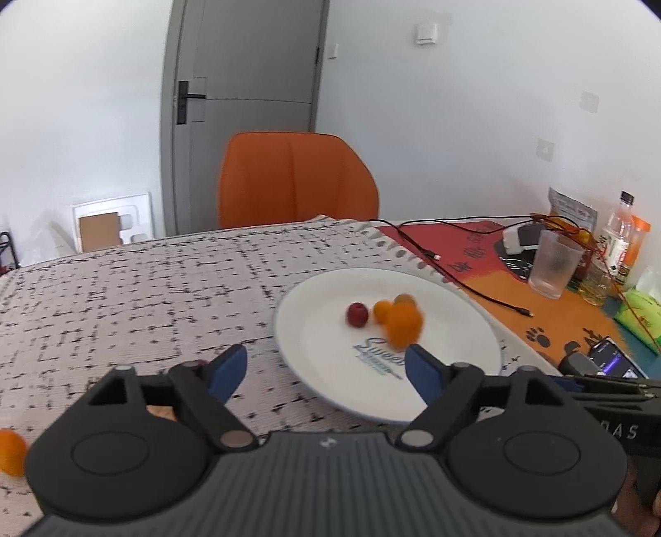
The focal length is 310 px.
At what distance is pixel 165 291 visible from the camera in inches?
12.78

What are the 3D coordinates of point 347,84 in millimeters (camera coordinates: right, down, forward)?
(96, -969, 1335)

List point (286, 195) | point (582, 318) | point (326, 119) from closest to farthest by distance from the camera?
1. point (582, 318)
2. point (286, 195)
3. point (326, 119)

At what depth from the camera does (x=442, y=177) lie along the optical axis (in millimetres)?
984

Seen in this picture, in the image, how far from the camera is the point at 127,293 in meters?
0.310

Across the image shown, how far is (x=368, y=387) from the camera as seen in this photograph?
23.8 centimetres

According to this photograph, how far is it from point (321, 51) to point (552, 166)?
1.451 m

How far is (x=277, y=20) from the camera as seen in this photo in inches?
48.61

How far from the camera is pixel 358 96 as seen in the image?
1280 millimetres

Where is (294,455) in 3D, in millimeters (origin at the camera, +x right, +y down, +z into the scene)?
(-7, 36, 54)

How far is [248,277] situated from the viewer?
0.370 m

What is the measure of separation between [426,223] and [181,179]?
1.321 metres

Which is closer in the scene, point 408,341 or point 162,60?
point 408,341

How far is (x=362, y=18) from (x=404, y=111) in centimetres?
62.6

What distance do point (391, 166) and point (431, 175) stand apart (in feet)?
0.737

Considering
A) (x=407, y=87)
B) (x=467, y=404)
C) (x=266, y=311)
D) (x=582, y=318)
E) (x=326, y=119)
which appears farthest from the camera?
(x=326, y=119)

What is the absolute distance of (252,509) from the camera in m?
0.039

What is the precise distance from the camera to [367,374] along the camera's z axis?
0.251 metres

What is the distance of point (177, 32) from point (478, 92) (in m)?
1.412

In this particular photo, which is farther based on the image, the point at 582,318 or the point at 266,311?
the point at 582,318

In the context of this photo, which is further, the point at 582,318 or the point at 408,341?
the point at 582,318

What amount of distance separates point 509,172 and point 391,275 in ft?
2.236

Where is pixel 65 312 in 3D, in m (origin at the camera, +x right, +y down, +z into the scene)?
(-0.308, 0.042, 0.260)
